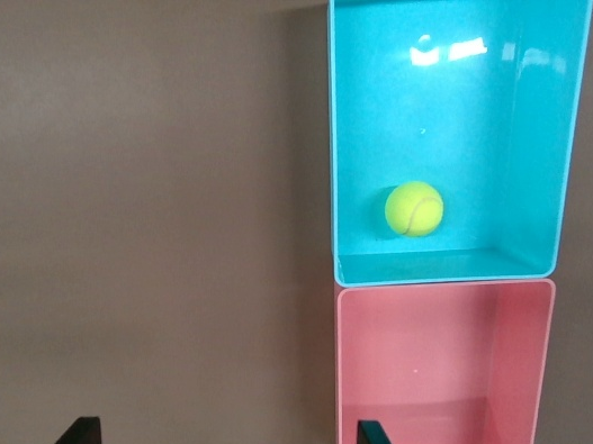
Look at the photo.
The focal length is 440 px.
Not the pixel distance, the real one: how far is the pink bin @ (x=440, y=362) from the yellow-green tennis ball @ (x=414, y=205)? Looks like 24.4 centimetres.
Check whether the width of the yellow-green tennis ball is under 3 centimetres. no
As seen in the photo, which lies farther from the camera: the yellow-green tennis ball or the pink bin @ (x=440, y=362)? That's the pink bin.
